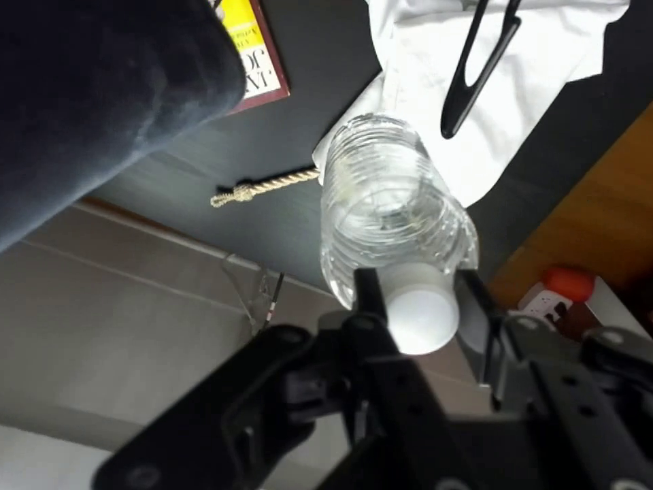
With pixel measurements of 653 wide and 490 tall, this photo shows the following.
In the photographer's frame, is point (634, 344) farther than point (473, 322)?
No

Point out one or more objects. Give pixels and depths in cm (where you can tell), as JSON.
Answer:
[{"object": "book", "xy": [255, 54], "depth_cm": 54.4}, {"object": "white cloth", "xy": [469, 122]}, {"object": "bottle", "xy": [384, 190], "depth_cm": 19.8}, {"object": "rope", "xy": [265, 187]}]

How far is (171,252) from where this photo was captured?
1.14m

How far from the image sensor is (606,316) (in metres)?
1.48

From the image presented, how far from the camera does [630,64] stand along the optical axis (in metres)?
0.55

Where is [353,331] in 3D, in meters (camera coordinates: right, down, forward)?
(0.007, 0.021, 0.123)

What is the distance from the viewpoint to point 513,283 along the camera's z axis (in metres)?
1.52

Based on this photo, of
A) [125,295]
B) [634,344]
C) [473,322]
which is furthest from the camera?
[125,295]

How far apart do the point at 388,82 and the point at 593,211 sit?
1030 mm

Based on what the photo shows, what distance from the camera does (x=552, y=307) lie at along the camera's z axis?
61.74 inches

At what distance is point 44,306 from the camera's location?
0.91 meters

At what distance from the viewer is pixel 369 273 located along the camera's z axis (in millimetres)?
161

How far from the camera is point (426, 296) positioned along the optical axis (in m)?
0.16

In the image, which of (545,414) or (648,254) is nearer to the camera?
(545,414)

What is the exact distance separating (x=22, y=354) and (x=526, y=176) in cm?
82.8

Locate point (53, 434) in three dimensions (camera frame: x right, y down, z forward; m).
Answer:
(-0.411, 0.285, 0.748)

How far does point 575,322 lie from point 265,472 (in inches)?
65.71

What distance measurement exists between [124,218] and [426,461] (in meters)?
1.20
